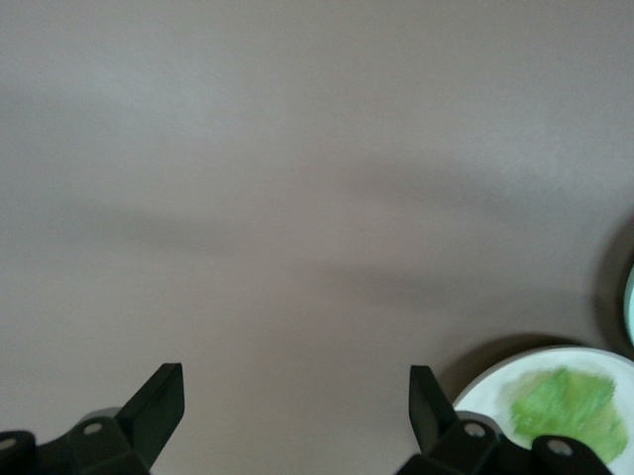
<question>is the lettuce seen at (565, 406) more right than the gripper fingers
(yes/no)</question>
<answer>Yes</answer>
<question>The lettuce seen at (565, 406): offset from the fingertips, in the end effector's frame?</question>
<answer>Right: 250 mm; down: 117 mm; forward: 199 mm</answer>
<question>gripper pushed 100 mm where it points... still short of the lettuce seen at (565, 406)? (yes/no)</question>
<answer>Yes</answer>
